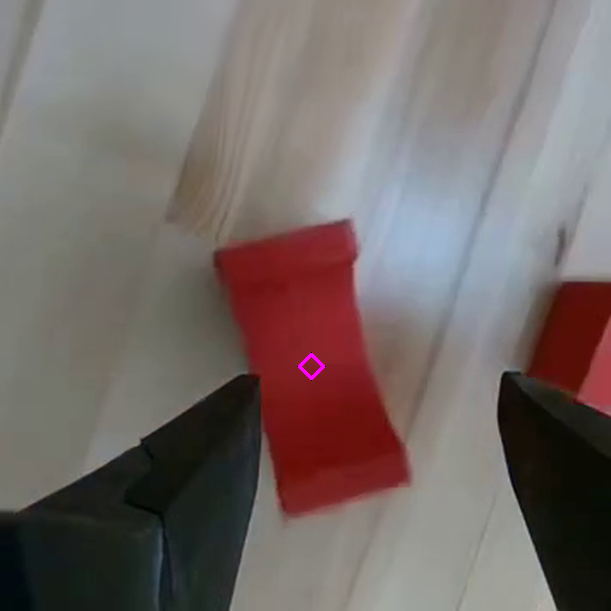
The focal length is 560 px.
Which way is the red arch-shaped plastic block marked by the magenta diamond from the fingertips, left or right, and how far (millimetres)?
13 to the left
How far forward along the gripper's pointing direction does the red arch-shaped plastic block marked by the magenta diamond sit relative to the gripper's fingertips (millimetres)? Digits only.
17
